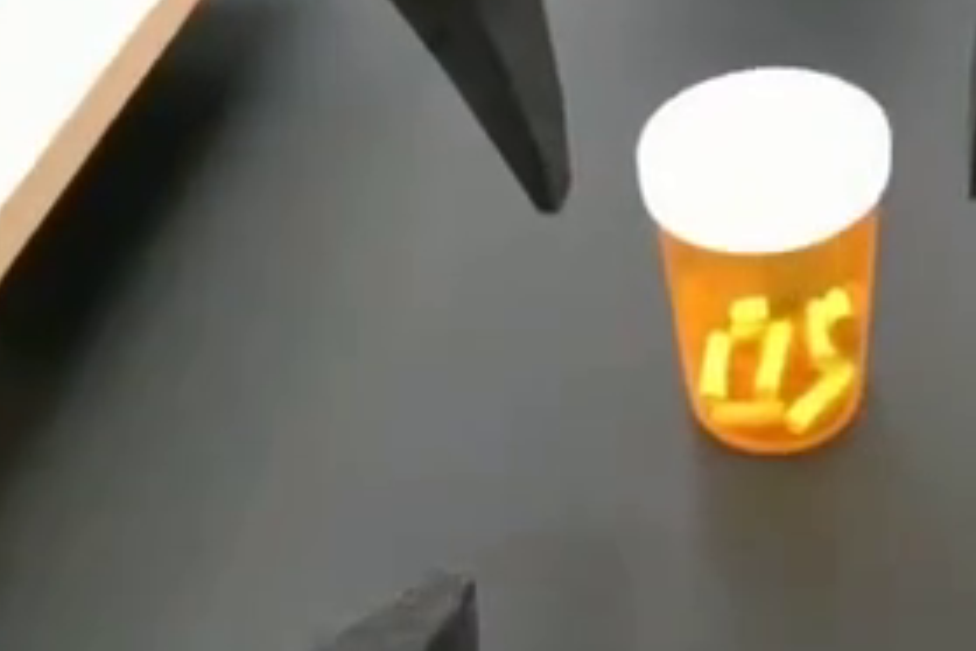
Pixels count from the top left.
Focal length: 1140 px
[request] Does the white cap at <764, 159> have a width larger than 2.2 cm?
Options: No | Yes
[reply] Yes
[request] What is the distance between the camera and the white cap at <764, 159>?
Options: 20.2 cm | 35.3 cm
[reply] 20.2 cm
